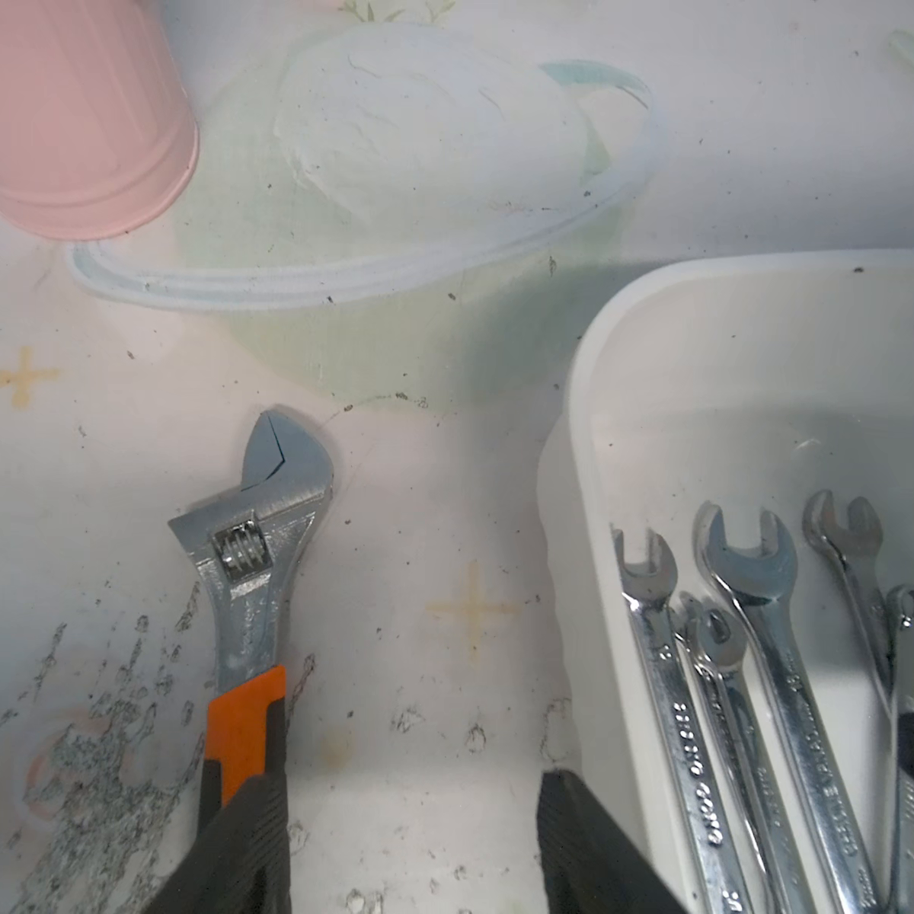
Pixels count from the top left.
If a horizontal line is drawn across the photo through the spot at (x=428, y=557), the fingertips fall below it.
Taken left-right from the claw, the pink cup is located 0.11m left.
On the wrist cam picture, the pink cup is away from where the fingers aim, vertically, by 0.12m up.
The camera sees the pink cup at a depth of 0.16m.
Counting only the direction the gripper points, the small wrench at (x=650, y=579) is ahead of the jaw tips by 0.09m.
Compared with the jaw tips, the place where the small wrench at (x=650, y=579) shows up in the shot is higher.
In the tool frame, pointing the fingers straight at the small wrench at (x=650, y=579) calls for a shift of 0.09m right and 0.02m down.
